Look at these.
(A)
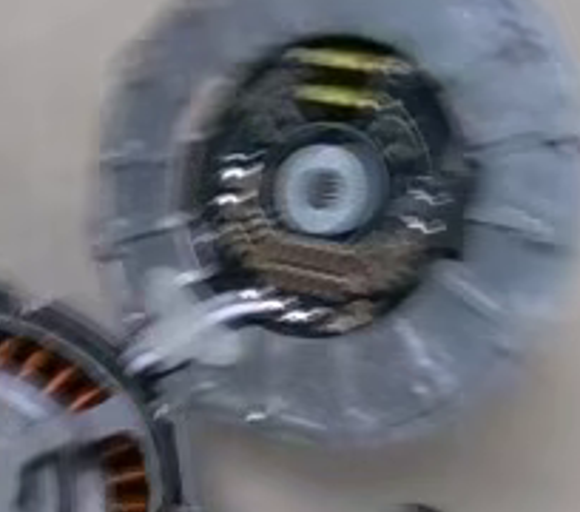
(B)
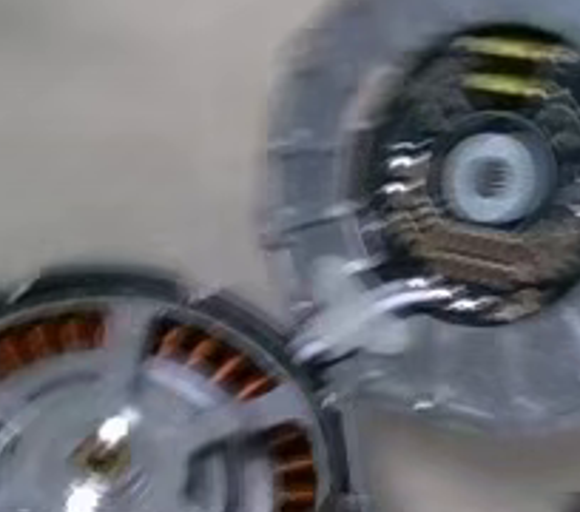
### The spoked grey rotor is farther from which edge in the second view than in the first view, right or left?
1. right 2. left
2. left

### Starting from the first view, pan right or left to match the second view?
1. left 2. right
1. left

